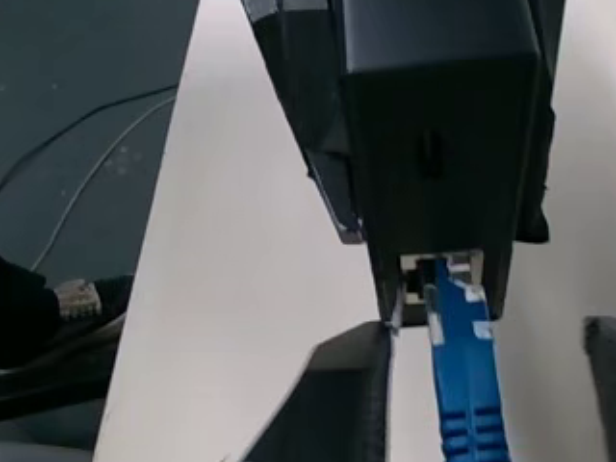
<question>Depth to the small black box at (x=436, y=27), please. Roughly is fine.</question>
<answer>Approximately 8 cm.</answer>
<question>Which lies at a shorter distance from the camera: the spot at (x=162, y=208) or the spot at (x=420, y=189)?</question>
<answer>The spot at (x=420, y=189).</answer>
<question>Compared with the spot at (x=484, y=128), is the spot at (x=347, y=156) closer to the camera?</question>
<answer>No.</answer>
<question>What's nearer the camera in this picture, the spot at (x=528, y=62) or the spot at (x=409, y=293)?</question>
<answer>The spot at (x=528, y=62).</answer>
